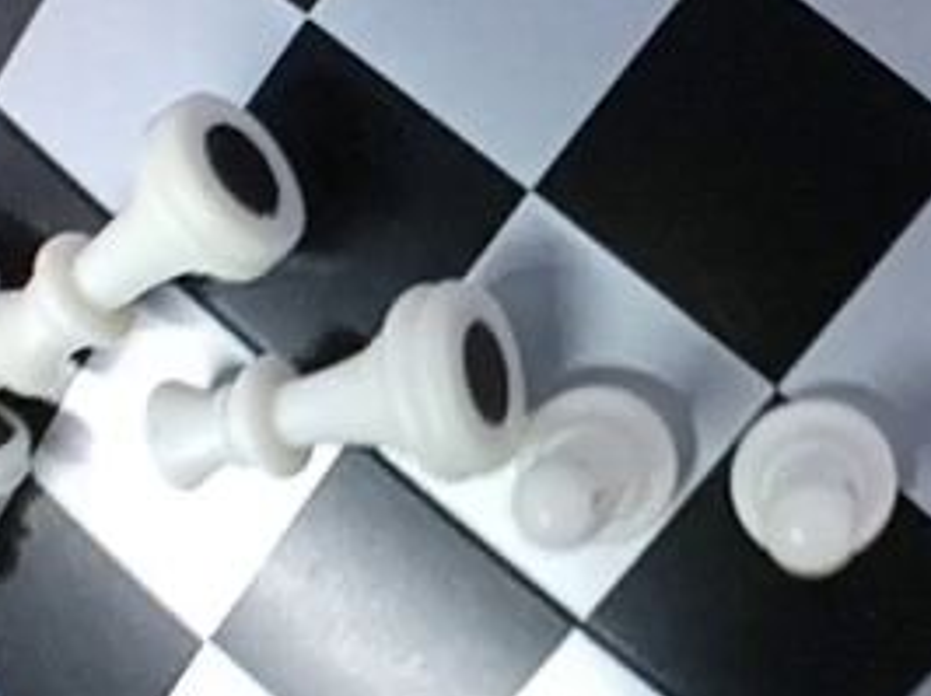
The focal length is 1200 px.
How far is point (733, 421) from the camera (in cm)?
11.9
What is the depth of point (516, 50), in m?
0.118
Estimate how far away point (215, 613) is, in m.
0.132
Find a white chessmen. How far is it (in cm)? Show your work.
Position in the image: (817, 473)
Edges: (755, 541), (871, 425)
Size in the image = √((871 − 755)² + (541 − 425)²) = 164 px
Real size ≈ 1.6 cm
Depth = focal length × real size ÷ size in the image = 1200 × 1.6 ÷ 164 = 11.7 cm
